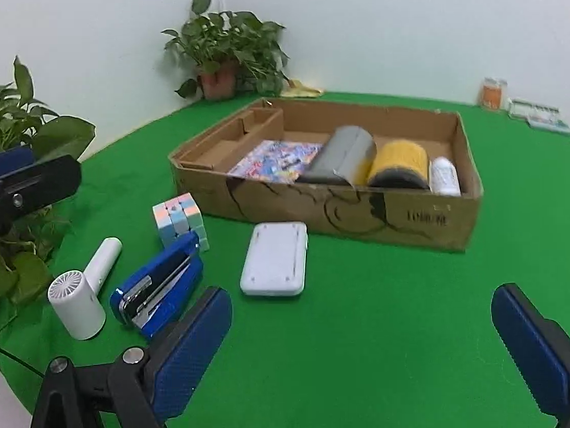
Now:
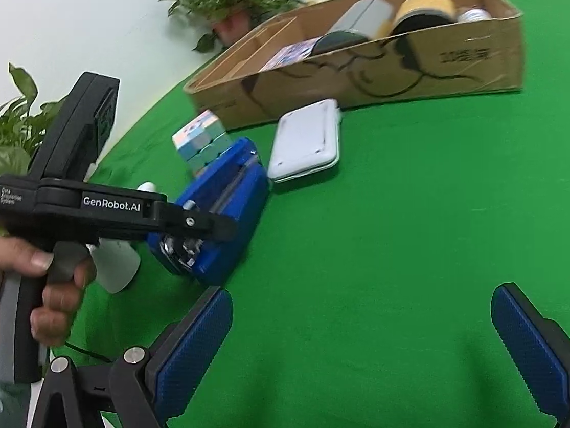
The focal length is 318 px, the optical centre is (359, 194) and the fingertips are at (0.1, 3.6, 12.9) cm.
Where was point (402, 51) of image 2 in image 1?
[374, 203]
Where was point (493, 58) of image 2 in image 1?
[448, 225]
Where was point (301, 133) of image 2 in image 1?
[274, 254]
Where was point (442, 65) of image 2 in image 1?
[405, 221]
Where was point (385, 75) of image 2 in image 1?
[355, 216]
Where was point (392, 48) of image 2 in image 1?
[366, 199]
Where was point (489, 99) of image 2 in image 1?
[435, 257]
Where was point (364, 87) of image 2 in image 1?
[333, 221]
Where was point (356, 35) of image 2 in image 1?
[339, 177]
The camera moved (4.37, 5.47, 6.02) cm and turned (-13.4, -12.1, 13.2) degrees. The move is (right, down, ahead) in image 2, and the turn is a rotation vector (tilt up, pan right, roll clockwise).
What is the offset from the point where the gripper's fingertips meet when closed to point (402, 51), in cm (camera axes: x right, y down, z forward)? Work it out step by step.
Same point in image 1: (374, 203)
Lens distortion: too large to triangulate
Depth ≈ 29.5 cm
Right of the camera ≈ 4.3 cm
Down from the camera ≈ -14.4 cm
Offset = (right, down, depth) - fingertips = (4.3, -14.4, 29.5) - (0.1, 3.6, 12.9) = (4.2, -18.0, 16.6) cm
Would the fingertips close on that exact spot? no
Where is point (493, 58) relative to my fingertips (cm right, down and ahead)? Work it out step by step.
Same point in image 1: (448, 225)
Lens distortion: too large to triangulate
Depth ≈ 27.9 cm
Right of the camera ≈ 13.5 cm
Down from the camera ≈ -13.8 cm
Offset = (right, down, depth) - fingertips = (13.5, -13.8, 27.9) - (0.1, 3.6, 12.9) = (13.4, -17.4, 15.0) cm
Would the fingertips close on that exact spot? no
